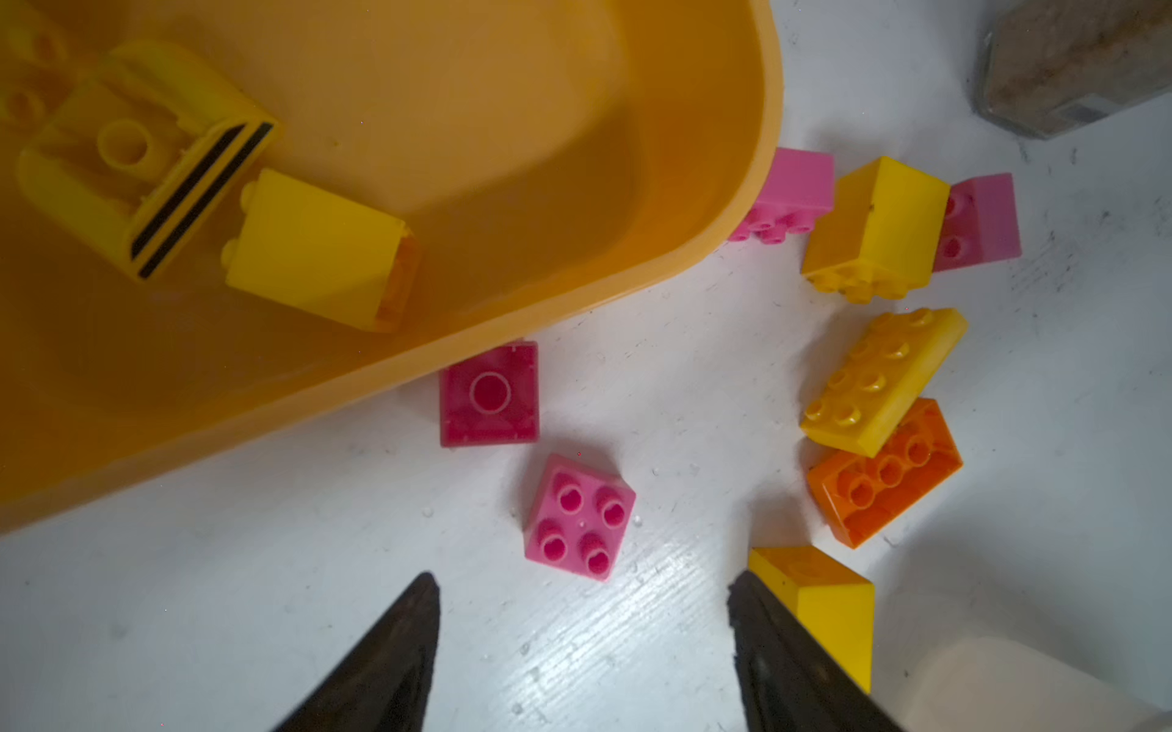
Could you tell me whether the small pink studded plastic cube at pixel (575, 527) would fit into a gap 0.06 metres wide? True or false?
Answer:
True
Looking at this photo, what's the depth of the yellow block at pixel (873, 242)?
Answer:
15.2 centimetres
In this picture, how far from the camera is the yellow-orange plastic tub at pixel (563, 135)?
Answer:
15.7 centimetres
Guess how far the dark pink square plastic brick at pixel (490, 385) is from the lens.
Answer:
13.8 centimetres
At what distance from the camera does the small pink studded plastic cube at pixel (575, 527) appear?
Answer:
14.5 centimetres
